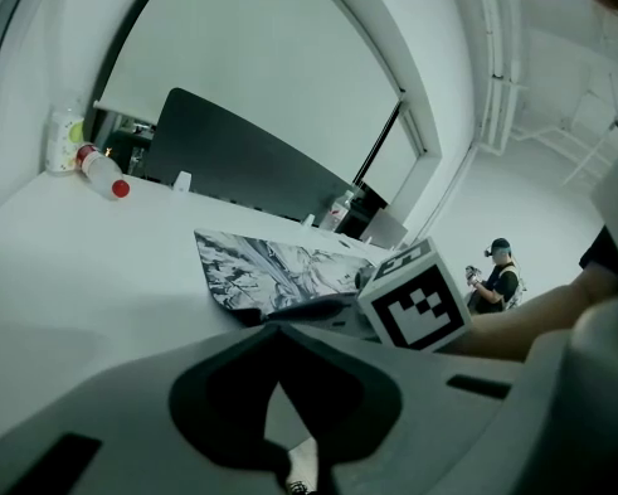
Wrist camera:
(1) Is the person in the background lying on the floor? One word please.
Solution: No
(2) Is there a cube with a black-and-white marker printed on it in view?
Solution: Yes, a white cube with a black square marker pattern is visible.
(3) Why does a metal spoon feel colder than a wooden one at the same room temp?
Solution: Metal conducts heat away from your hand much faster than wood does.
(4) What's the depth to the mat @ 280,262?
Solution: 0.430 m
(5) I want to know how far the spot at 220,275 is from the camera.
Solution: 0.283 m
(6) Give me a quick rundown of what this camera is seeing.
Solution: A wide-angle view over a white table, with dark gripper jaws in the foreground and a marbled black-and-white mat on the tabletop. Next to the mat is a white cube with a black square marker pattern, and some bottles and a dark panel sit further back. Someone in a cap stands in the background on the right, near a pale wall.
